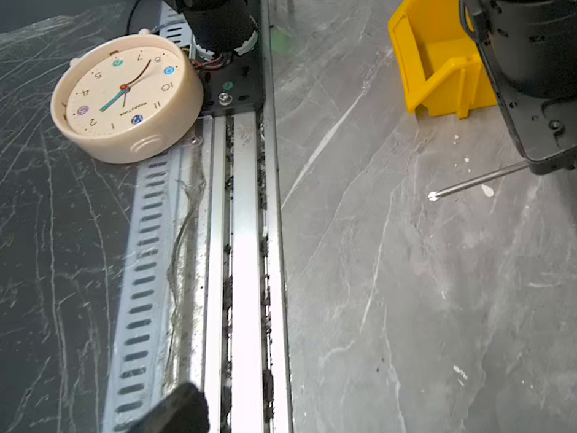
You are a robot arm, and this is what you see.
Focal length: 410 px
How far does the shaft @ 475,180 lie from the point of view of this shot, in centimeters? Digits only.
35.6
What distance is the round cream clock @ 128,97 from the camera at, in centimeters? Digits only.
44.9
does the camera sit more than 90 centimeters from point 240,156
no
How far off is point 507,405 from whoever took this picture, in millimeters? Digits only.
281
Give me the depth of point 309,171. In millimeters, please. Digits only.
407
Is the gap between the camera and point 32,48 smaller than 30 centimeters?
no
